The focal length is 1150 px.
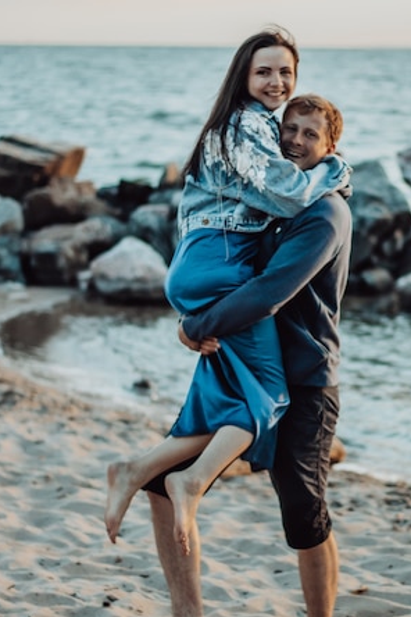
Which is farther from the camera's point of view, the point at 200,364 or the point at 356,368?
the point at 356,368

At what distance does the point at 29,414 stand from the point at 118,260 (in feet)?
19.0

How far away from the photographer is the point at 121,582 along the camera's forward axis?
536 cm

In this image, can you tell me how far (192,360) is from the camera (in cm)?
1111

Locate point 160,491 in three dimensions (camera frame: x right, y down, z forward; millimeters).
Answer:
(-164, 665, 4188)

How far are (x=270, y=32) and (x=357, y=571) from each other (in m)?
2.83

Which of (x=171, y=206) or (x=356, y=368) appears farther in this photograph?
(x=171, y=206)

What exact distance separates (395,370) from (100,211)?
7.02 meters

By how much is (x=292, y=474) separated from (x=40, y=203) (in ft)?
39.8

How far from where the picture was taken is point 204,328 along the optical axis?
13.2 feet

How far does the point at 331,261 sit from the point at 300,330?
27 centimetres

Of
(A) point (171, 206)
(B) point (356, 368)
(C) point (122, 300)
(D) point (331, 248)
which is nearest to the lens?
(D) point (331, 248)

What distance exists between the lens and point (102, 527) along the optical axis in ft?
20.0

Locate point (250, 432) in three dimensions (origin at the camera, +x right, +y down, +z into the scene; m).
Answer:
(0.16, 0.43, 4.00)

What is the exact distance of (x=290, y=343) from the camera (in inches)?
162

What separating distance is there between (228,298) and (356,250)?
11.3m

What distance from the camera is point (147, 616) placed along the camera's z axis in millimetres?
4953

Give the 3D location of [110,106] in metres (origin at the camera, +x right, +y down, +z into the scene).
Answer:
(-4.05, -8.62, 49.20)

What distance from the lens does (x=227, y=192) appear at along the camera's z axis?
4.01m

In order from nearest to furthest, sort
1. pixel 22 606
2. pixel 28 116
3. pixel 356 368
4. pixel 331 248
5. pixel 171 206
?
1. pixel 331 248
2. pixel 22 606
3. pixel 356 368
4. pixel 171 206
5. pixel 28 116

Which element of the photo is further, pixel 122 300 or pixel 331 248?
pixel 122 300

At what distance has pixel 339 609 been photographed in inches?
202

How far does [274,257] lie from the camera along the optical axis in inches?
156
